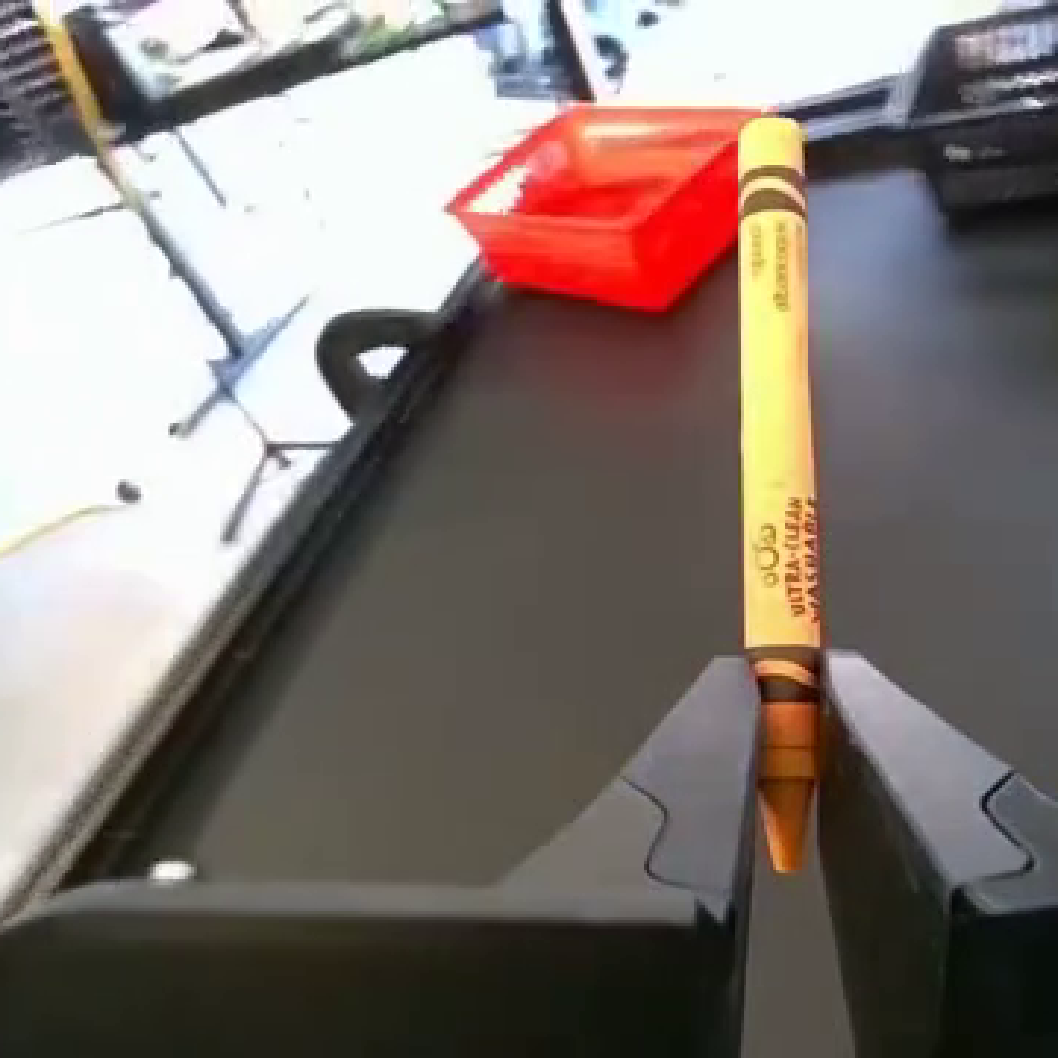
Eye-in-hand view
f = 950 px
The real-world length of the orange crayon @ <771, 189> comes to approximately 0.09 meters.
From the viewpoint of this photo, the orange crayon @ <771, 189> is 0.12 meters away.
